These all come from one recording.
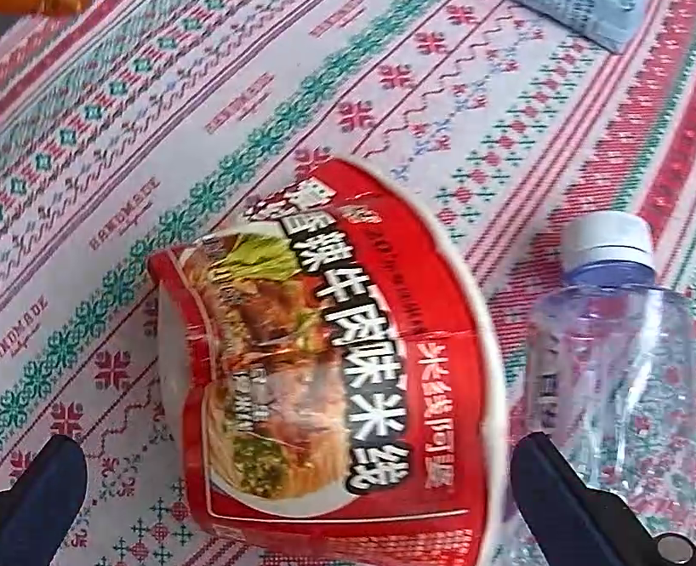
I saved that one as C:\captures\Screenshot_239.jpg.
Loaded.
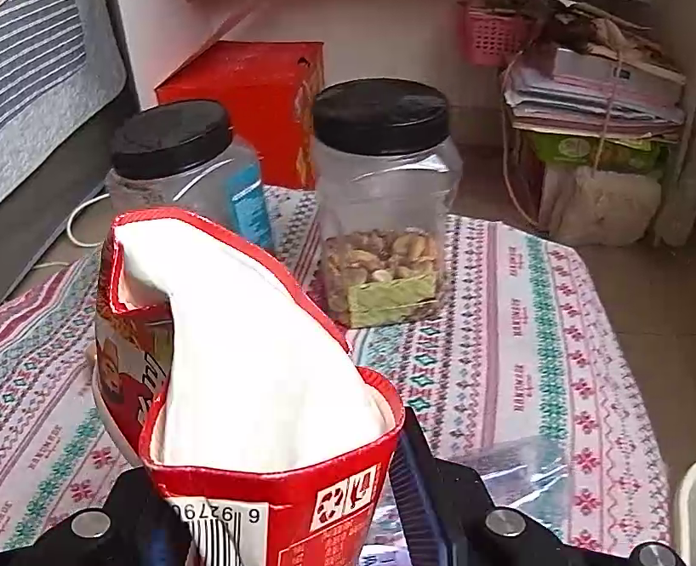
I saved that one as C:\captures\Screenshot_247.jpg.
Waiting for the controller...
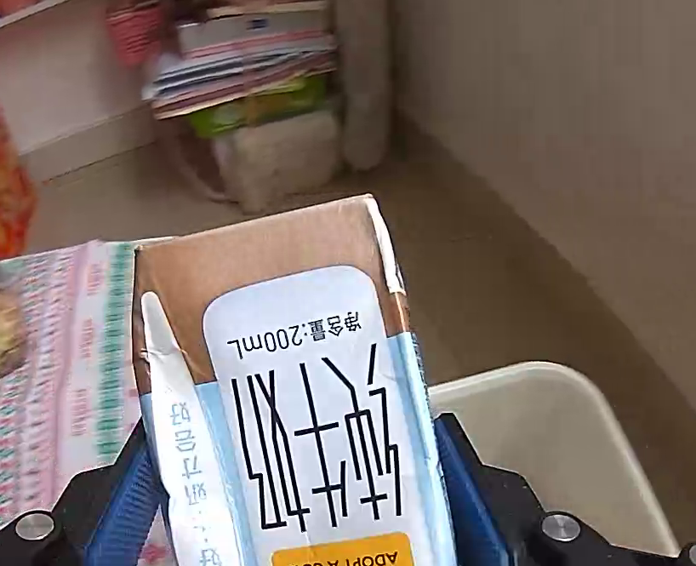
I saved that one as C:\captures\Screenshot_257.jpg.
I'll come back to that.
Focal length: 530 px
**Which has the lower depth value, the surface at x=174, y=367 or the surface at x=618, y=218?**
the surface at x=174, y=367

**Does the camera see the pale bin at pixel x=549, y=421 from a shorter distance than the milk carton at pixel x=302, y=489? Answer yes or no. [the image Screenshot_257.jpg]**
no

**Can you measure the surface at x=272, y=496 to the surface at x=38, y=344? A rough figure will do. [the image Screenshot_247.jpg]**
43cm

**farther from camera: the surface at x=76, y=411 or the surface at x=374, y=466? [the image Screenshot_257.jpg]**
the surface at x=76, y=411

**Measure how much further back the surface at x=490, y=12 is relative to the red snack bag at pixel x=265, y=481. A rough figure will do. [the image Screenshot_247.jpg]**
85cm

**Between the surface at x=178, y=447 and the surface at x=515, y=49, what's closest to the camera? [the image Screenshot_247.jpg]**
the surface at x=178, y=447

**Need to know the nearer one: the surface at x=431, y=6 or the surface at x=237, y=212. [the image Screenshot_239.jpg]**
the surface at x=237, y=212

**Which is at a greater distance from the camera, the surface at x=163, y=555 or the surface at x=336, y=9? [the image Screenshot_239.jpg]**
the surface at x=336, y=9

